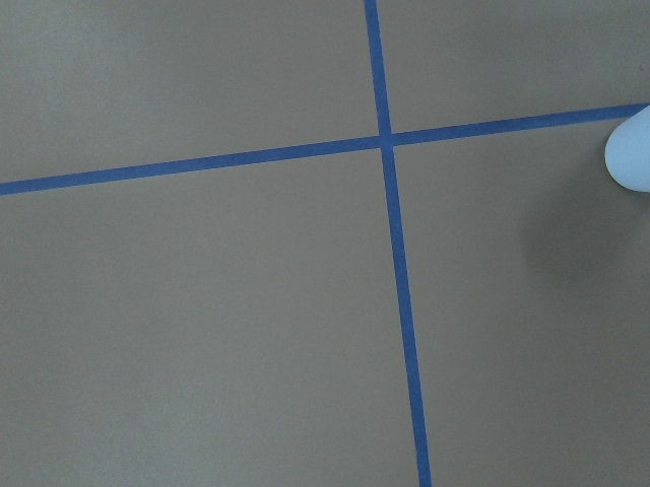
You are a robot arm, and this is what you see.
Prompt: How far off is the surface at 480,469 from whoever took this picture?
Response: 0.383 m

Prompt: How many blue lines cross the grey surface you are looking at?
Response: Two blue lines cross the surface.

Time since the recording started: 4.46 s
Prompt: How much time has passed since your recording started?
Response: 4.46 s

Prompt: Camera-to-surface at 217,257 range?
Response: 0.392 m

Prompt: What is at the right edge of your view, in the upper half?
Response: A pale, rounded object, partly cut off

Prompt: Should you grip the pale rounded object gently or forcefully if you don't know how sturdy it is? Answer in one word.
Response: Gently

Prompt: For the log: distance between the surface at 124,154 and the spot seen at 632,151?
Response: 0.387 m

